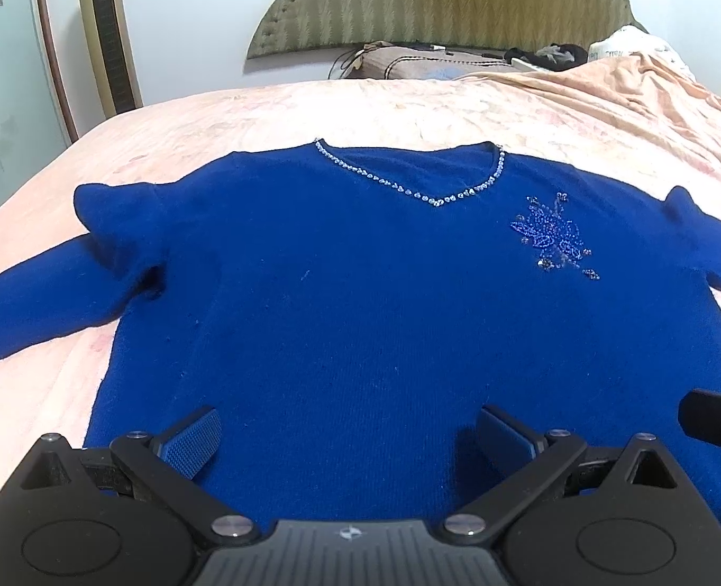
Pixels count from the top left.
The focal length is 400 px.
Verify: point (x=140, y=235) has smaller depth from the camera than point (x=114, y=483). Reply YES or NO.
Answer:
NO.
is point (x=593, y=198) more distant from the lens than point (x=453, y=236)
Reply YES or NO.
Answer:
YES.
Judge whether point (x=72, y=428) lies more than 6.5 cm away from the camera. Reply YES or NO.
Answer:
YES.
